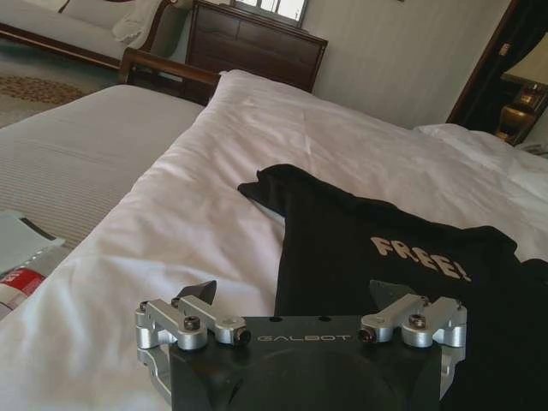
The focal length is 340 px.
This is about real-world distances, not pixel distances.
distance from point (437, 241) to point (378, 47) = 3.19 m
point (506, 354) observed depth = 0.40 m
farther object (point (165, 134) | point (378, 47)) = point (378, 47)
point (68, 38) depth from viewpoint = 2.59 m
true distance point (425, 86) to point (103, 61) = 3.00 m
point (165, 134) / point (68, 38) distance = 2.20 m
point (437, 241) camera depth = 0.61 m
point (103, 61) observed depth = 2.65 m
